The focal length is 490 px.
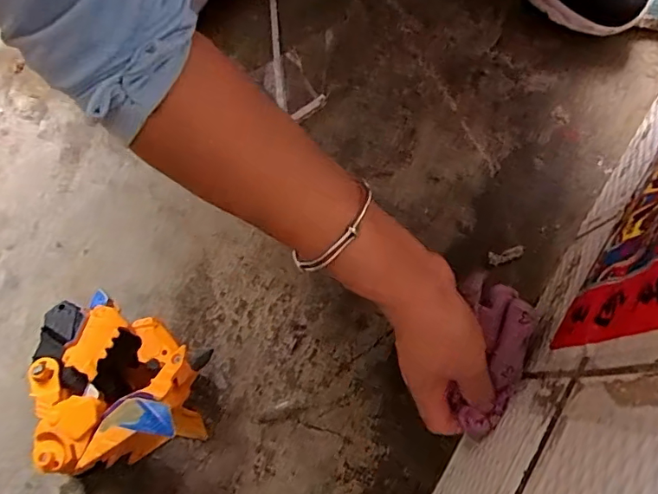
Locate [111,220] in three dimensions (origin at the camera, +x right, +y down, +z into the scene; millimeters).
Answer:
(-197, -24, 442)

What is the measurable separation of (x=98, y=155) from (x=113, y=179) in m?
0.030

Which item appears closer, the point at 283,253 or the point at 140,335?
the point at 140,335

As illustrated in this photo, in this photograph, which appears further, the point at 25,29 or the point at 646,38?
the point at 646,38

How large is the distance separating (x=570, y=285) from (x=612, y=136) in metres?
0.192

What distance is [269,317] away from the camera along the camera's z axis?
16.32 inches

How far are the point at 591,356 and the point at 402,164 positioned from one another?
24.8 centimetres

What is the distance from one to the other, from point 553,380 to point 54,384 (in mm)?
334

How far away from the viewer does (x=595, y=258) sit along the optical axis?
0.350 meters

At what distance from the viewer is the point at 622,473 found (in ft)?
0.605

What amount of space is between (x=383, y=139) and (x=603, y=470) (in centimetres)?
33.8

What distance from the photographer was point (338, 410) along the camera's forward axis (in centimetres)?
39.3

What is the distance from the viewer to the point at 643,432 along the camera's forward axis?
0.187 metres

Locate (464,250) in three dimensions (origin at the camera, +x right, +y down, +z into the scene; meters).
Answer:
(0.120, 0.003, 0.433)

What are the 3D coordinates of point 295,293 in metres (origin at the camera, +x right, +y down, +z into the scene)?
(-0.029, 0.040, 0.420)

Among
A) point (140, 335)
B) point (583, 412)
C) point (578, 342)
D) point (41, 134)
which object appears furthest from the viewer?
point (41, 134)

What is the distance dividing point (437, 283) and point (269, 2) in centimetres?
36.8

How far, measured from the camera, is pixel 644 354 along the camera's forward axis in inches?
8.60

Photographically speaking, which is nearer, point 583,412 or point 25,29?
point 25,29

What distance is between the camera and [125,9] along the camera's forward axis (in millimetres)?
205

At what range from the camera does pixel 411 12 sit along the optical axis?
1.660 ft

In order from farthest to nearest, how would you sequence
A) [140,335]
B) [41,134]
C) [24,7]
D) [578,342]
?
[41,134] > [140,335] > [578,342] > [24,7]

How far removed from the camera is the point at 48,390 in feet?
1.132
